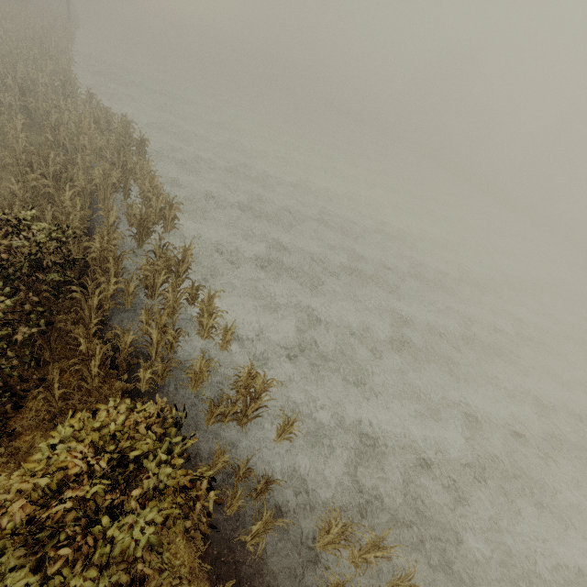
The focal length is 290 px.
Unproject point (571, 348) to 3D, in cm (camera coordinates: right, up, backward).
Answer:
(1799, -353, -1897)

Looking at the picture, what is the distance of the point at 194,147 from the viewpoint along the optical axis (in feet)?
70.8

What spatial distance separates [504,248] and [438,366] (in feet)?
84.2

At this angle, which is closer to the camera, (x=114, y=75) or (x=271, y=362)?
(x=271, y=362)

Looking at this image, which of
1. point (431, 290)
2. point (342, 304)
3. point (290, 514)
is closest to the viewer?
point (290, 514)

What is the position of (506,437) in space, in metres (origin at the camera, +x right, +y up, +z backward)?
(8.20, -5.52, -11.28)

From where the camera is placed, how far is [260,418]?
8.43 meters

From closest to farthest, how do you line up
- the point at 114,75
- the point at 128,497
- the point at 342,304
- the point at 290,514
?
the point at 128,497, the point at 290,514, the point at 342,304, the point at 114,75

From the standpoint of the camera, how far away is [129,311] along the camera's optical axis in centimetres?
945

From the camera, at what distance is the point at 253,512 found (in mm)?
6738

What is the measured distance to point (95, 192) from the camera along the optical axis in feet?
40.1

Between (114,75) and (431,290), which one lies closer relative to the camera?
(431,290)

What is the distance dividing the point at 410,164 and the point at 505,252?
25463 mm

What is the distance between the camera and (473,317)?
17234mm

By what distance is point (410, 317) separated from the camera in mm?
14898

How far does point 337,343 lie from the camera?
11789 mm

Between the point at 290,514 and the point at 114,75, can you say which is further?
the point at 114,75

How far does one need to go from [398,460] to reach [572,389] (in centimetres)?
1313

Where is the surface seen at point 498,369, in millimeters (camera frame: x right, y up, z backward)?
(10029, -3702, -14359)
